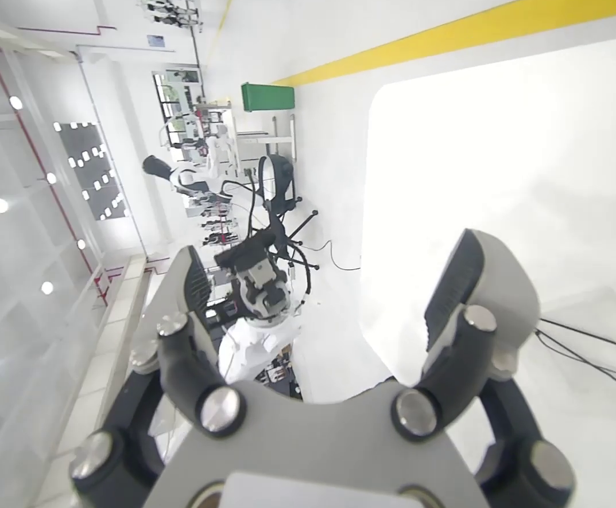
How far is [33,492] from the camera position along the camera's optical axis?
484.1cm

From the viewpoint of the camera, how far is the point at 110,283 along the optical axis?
715.6 centimetres

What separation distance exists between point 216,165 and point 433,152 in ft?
8.616

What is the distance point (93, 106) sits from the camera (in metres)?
6.425

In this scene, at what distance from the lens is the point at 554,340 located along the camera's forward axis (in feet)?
0.887

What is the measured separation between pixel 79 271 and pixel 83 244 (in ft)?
2.210

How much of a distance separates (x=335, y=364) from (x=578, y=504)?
2945mm

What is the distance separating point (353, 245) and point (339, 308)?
82.6 cm

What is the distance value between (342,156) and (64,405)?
287.69 inches

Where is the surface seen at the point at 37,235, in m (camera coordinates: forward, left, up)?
(5.670, 5.666, 0.437)

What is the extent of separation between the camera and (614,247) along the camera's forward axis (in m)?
0.207

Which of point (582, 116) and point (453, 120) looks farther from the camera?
point (453, 120)

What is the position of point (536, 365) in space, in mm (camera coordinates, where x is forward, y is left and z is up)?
(296, -264, -127)

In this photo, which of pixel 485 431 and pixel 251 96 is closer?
pixel 485 431

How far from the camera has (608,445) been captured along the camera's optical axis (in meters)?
0.250

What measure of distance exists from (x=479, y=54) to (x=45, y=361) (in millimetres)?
7696

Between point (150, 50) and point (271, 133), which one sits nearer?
point (271, 133)

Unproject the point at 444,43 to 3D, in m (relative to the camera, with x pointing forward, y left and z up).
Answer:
(0.928, -0.555, 0.854)

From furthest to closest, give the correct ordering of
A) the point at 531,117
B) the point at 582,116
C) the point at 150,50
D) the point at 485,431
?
the point at 150,50 → the point at 485,431 → the point at 531,117 → the point at 582,116

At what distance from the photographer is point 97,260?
693.5 cm

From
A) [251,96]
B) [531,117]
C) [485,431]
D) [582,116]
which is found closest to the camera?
[582,116]

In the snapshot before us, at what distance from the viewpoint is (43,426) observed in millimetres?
5182

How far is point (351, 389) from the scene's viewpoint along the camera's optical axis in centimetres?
273.6
